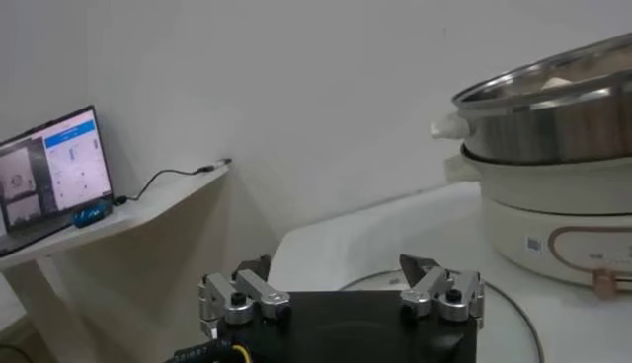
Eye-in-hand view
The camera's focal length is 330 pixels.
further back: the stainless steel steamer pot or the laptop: the laptop
